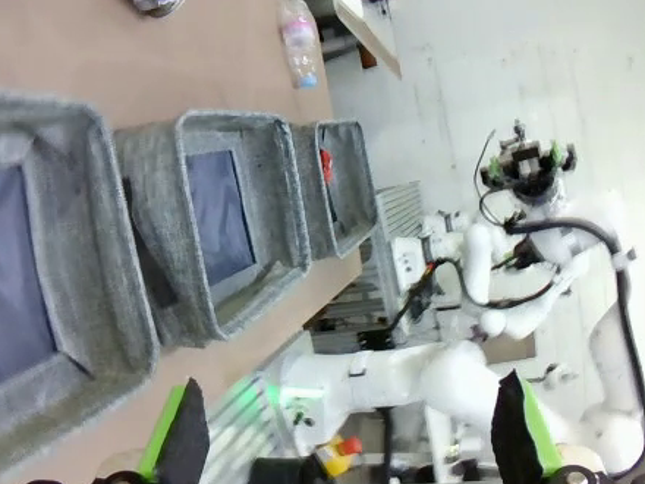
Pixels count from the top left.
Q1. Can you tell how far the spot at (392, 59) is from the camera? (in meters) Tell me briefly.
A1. The spot at (392, 59) sits about 2.87 meters away.

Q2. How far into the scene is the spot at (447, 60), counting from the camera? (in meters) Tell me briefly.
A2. 3.47 meters.

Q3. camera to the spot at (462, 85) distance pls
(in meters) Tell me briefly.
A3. Somewhere near 3.47 meters.

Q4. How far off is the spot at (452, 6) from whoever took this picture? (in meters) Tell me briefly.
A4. Looks like 3.38 meters.

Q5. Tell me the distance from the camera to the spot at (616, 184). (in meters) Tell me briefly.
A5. Depth: 3.25 meters.

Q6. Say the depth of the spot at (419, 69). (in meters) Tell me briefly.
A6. Close to 3.55 meters.

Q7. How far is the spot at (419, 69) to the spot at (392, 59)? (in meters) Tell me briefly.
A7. Roughly 0.76 meters in a straight line.

